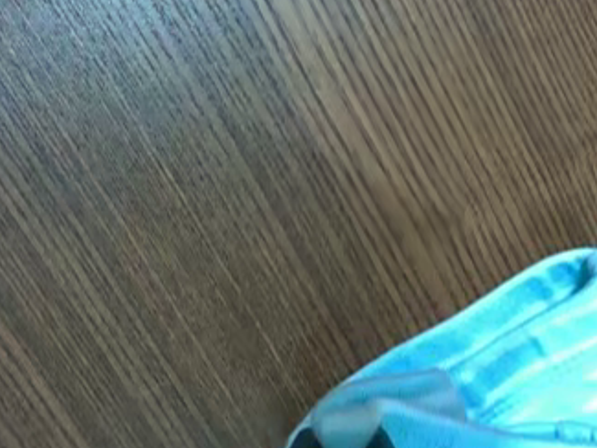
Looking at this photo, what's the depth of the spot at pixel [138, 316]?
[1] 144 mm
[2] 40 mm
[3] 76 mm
[1] 144 mm
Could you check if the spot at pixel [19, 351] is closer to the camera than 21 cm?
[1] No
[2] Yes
[2] Yes
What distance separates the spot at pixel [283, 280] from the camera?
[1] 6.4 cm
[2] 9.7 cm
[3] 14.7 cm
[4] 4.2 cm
[3] 14.7 cm
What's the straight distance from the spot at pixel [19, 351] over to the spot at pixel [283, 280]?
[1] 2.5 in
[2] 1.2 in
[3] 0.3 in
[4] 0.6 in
[1] 2.5 in
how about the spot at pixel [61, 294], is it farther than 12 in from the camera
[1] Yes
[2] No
[2] No
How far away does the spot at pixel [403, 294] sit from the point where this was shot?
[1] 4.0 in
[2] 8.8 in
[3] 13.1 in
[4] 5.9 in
[4] 5.9 in
